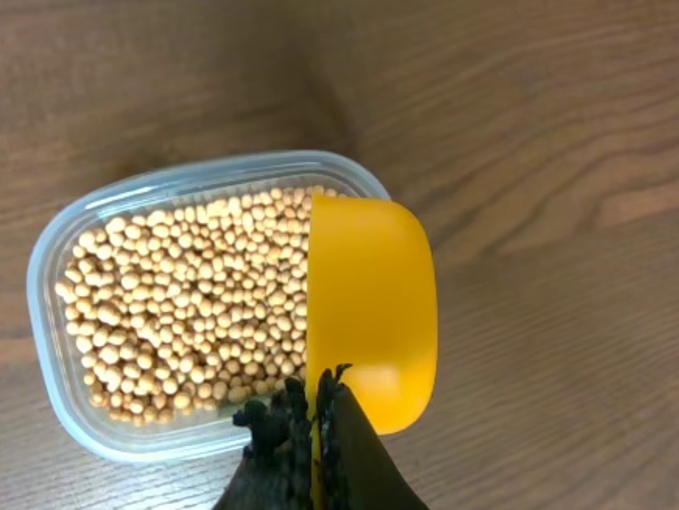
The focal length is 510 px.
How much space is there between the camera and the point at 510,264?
1.037 feet

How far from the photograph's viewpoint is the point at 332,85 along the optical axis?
0.975ft

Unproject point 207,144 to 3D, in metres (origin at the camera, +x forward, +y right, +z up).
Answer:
(0.280, -0.075, 0.063)

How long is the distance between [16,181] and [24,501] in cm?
17.0

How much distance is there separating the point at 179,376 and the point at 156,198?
0.263 feet

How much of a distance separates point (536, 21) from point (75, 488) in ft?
1.267

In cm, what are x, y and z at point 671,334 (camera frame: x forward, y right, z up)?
(33.7, 21.0, -5.0)

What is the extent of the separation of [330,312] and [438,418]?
0.717 feet

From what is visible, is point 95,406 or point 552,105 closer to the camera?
point 95,406

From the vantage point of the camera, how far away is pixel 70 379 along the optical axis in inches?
7.82

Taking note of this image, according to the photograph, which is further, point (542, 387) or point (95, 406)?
point (542, 387)

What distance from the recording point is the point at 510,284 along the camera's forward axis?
0.316m

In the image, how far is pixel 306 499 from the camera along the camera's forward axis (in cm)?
6.4

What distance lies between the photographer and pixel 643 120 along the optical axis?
0.339 m

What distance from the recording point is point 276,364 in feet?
0.781

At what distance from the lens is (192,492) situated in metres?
0.272

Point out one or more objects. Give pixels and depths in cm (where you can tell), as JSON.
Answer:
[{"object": "bright yellow plastic scoop", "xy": [374, 309], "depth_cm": 11.2}, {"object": "clear plastic tub", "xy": [41, 309]}]

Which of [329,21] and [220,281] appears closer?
[220,281]
